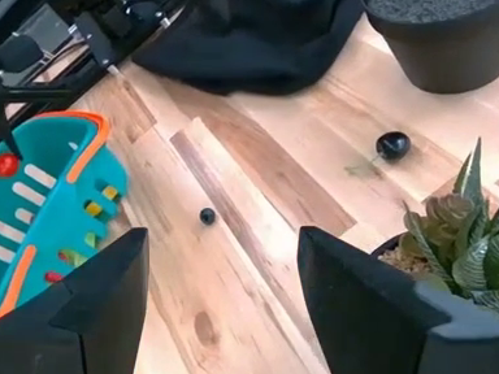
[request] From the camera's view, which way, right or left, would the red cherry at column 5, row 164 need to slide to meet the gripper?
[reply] right
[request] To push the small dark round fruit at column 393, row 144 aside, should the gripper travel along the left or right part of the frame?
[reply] right
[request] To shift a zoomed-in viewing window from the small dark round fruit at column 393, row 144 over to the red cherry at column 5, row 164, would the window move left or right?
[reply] left
